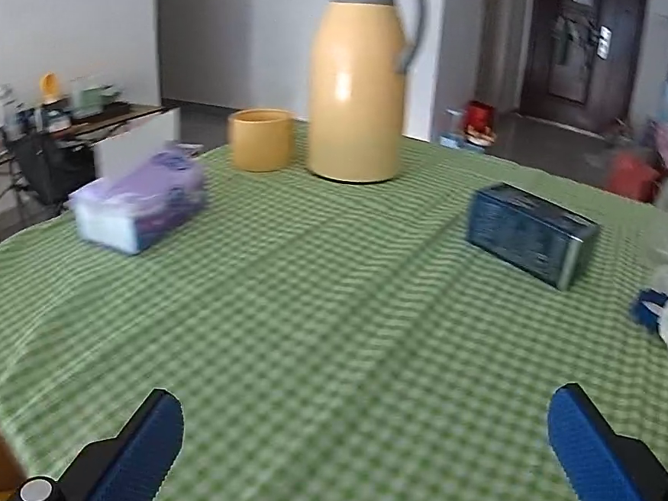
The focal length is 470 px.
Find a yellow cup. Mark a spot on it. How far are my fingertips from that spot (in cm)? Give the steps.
Where the fingertips would meet: at (361, 385), depth: about 13.1 cm
Yellow cup: at (260, 140), depth: about 64.4 cm
Forward = object depth - fingertip depth = 64.4 - 13.1 = 51.3 cm
Right of the fingertips: about -14.5 cm
Down from the fingertips: about -20.7 cm
Distance = sqrt(forward^2 + right^2 + down^2) = sqrt(51.3^2 + (-14.5)^2 + (-20.7)^2) = 57.2 cm
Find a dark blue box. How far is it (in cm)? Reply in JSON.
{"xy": [530, 234], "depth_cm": 44.6}
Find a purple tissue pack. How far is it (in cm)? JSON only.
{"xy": [140, 204], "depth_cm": 43.9}
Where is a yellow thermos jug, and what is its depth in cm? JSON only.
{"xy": [362, 78], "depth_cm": 57.0}
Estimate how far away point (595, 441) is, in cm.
8.4
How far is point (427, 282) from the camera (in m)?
0.44
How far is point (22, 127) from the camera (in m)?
1.65
